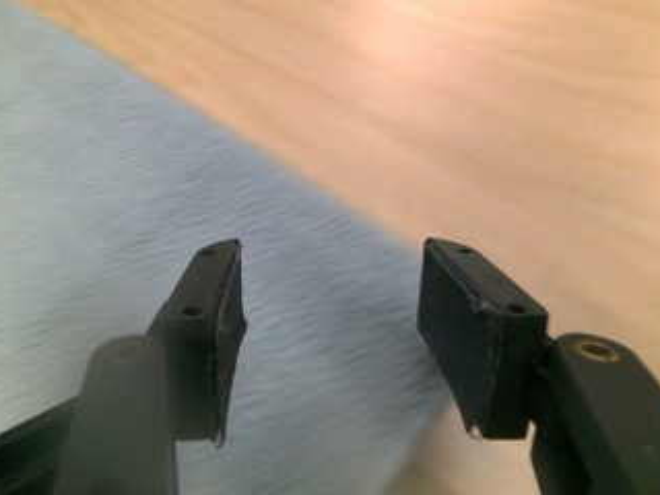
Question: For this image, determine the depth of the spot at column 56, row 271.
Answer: 168 millimetres or so.

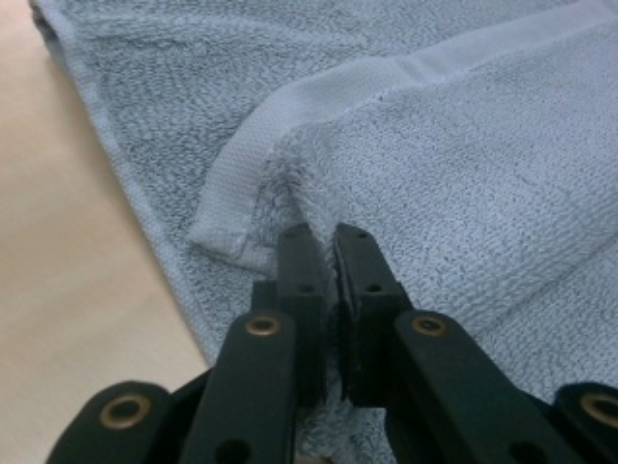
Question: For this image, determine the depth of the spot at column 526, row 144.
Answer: 167 millimetres or so.

